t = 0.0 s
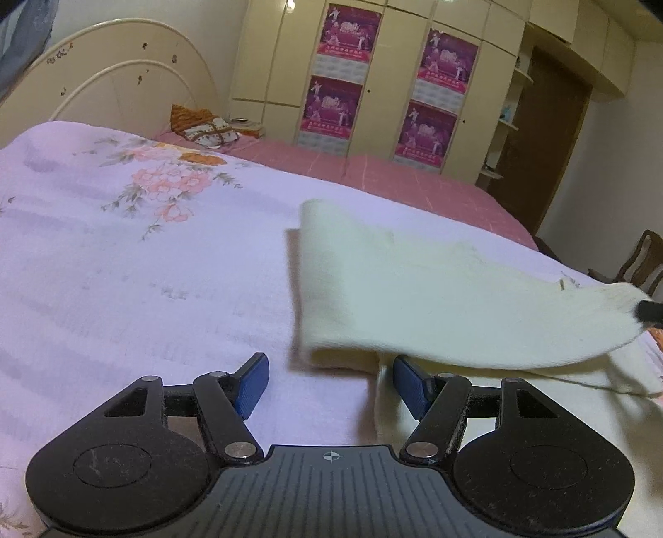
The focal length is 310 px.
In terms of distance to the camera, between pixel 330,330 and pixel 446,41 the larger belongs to pixel 446,41.
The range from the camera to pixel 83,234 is 0.175m.
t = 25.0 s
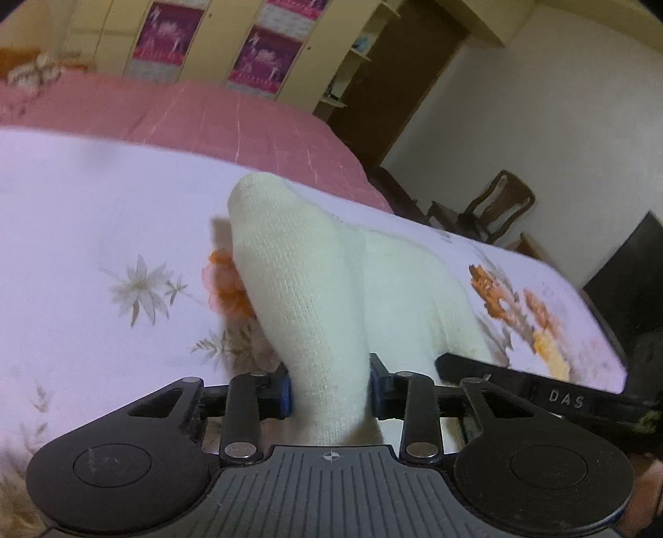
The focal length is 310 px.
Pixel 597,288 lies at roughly 1.312m from the camera.
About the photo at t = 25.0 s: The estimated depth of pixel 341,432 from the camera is 0.111m.
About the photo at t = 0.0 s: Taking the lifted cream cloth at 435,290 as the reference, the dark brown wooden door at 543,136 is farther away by 2.083m.
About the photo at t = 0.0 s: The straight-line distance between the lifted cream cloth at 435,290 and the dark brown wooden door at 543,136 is 3.254m.
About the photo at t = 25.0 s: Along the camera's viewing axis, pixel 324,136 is 1.474m out.
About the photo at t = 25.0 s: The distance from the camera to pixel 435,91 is 2.691m.
